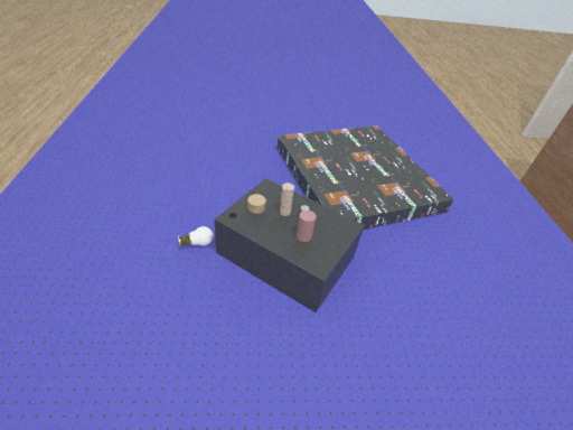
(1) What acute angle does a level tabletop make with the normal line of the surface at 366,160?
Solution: About 90°.
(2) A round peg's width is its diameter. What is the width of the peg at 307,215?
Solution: About 0.014m.
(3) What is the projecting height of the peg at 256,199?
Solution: About 0.010m.
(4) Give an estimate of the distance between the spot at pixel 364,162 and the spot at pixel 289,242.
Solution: About 0.204m.
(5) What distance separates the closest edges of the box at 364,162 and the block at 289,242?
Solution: About 0.011m.
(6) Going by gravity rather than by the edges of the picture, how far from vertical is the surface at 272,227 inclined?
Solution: About 90°.
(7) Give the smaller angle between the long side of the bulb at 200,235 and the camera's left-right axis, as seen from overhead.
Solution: About 23°.
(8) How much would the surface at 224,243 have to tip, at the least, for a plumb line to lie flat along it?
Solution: About 0°.
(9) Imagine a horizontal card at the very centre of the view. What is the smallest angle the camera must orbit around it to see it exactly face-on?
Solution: About 48°.
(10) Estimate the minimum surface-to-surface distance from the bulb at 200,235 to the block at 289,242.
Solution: About 0.010m.
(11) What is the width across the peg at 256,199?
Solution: About 0.017m.
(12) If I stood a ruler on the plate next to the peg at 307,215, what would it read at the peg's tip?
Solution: About 0.025m.
